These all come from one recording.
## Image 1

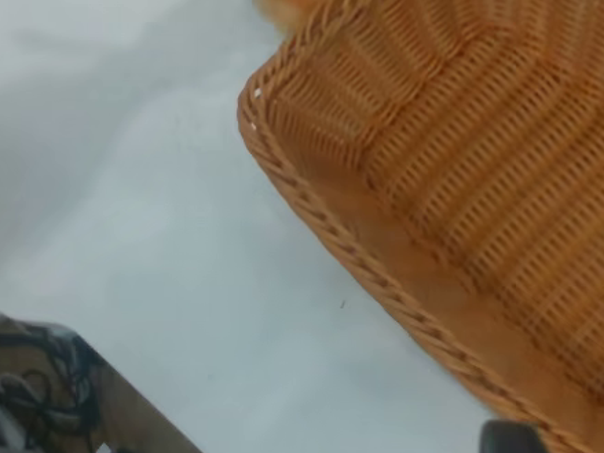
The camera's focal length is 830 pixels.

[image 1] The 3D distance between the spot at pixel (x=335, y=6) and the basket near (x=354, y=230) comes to 12.0 cm.
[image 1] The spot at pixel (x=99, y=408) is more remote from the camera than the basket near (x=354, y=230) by 107.5 cm.
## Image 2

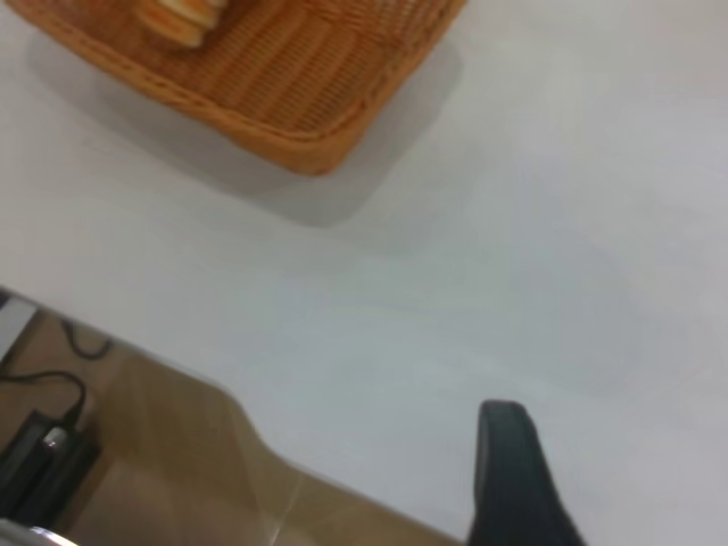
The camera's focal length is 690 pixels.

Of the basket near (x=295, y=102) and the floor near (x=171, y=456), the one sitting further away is the floor.
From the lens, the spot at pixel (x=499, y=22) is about 55.6 cm away.
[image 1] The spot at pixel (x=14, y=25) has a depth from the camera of 64.2 cm.
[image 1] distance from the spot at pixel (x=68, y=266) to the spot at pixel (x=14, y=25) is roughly 20.0 cm
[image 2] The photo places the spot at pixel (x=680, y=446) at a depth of 42.8 cm.
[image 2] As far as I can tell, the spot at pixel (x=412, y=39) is 43.6 cm from the camera.
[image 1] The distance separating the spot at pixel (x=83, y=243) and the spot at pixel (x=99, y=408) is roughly 100.6 cm.
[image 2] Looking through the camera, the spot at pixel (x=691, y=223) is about 48.8 cm away.
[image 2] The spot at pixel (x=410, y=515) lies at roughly 41.0 cm from the camera.
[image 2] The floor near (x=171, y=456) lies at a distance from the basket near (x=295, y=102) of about 88.5 cm.
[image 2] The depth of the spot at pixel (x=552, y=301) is 46.3 cm.
